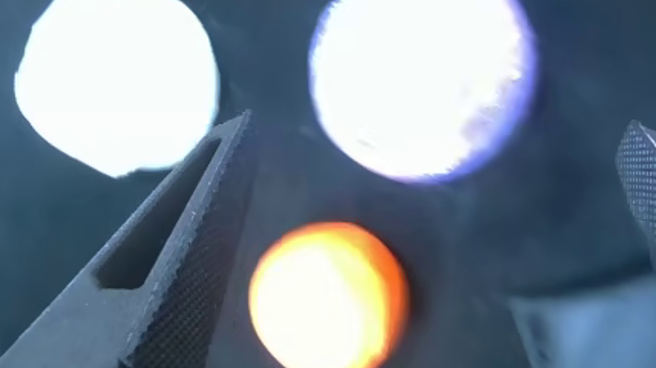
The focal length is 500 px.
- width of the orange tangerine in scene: 3 inches
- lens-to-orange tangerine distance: 9 inches
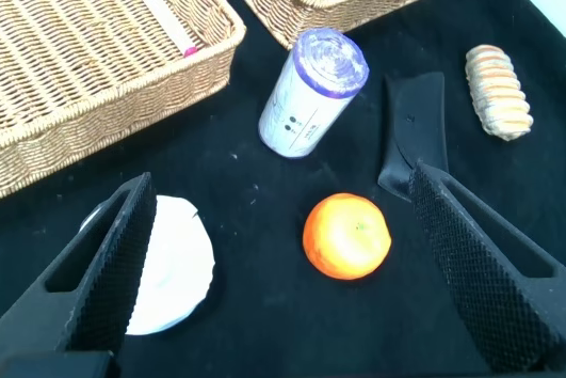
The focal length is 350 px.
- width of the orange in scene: 3 inches
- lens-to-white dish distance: 10 inches
